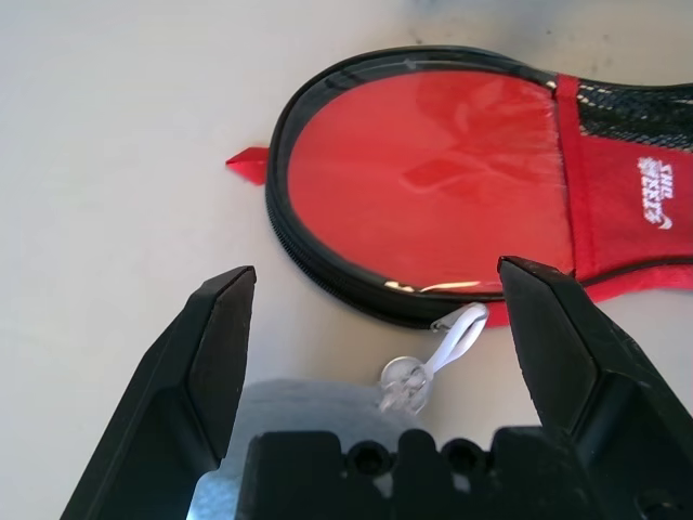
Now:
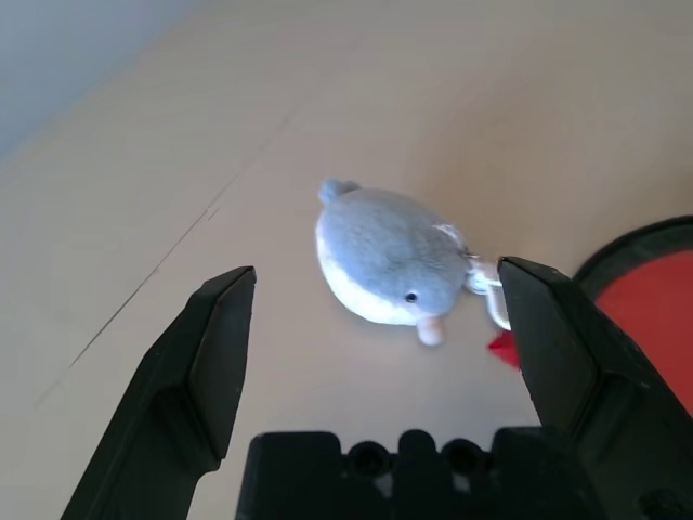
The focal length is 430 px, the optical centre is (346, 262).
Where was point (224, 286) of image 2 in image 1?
on the gripper
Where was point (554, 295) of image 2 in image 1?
on the gripper
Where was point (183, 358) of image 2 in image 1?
on the gripper
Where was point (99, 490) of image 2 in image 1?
on the gripper
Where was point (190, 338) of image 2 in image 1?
on the gripper
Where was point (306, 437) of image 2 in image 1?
on the gripper
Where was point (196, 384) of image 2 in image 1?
on the gripper
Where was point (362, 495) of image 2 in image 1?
on the gripper
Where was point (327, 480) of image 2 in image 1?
on the gripper
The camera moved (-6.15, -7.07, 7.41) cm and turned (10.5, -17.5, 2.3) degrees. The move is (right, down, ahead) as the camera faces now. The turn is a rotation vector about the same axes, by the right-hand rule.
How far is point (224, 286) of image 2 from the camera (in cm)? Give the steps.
In image 1: it moves with the camera, so can't triangulate
Depth by eye ≈ 10.6 cm
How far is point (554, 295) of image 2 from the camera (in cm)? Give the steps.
In image 1: it moves with the camera, so can't triangulate
Depth by eye ≈ 9.4 cm
